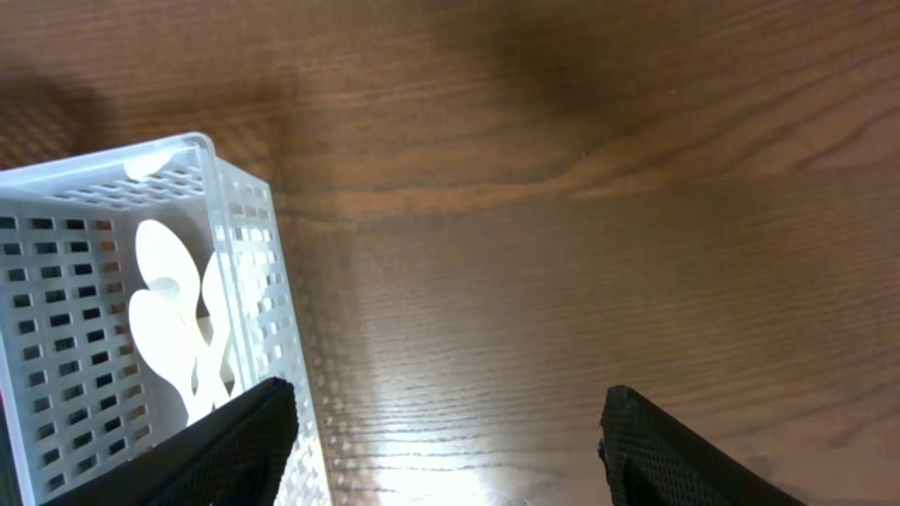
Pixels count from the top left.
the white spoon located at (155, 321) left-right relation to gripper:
Left
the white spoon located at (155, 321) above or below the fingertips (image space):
Above
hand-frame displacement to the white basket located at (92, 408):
20 centimetres to the left, 12 centimetres down and 12 centimetres forward
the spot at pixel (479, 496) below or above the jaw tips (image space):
Below
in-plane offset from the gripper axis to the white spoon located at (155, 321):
19 centimetres to the left and 9 centimetres down
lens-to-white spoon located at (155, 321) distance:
29 centimetres
